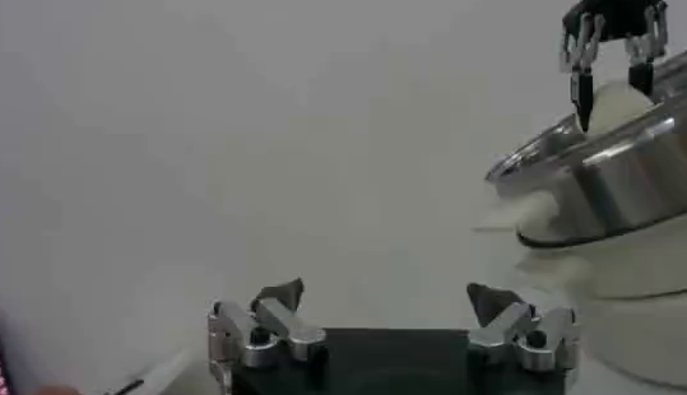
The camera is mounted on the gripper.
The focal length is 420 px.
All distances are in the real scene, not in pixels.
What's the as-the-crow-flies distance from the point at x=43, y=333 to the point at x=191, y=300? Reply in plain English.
Roughly 22.4 centimeters in a straight line.
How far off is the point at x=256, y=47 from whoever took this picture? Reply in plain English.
Depth: 62.5 centimeters.
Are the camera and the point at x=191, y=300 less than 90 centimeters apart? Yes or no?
yes
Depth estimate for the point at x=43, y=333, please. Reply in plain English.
Approximately 65.3 centimeters.
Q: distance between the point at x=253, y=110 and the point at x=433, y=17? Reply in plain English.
Estimated: 31.8 centimeters.
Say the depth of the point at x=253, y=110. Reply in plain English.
63.2 centimeters, roughly.
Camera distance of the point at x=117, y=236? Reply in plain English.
The point at x=117, y=236 sits about 63.9 centimeters away.
